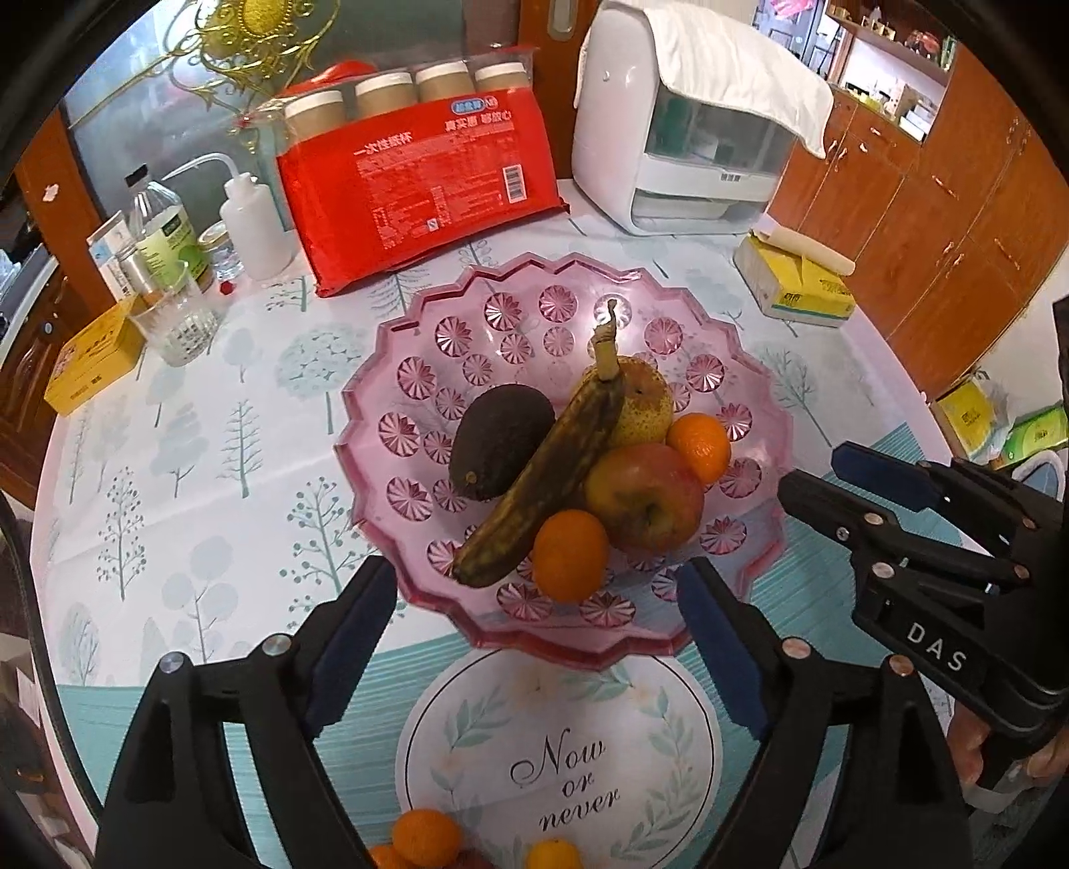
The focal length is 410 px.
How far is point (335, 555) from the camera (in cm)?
24.4
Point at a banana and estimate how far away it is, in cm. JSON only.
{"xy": [548, 474], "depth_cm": 21.8}
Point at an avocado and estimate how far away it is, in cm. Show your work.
Location: (498, 438)
Opposite edges: (456, 494), (530, 387)
Span in pixels = sqrt((530 - 456)**2 + (494 - 387)**2) = 130 px
Real span ~ 7.8 cm
Depth = focal length * real span / span in pixels = 410 * 7.8 / 130 = 24.6 cm
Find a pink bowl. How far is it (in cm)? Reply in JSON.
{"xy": [400, 507], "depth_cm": 21.0}
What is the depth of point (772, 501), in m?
0.214
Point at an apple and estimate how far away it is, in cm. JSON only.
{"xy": [645, 499], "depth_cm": 20.2}
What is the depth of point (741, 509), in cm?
22.7
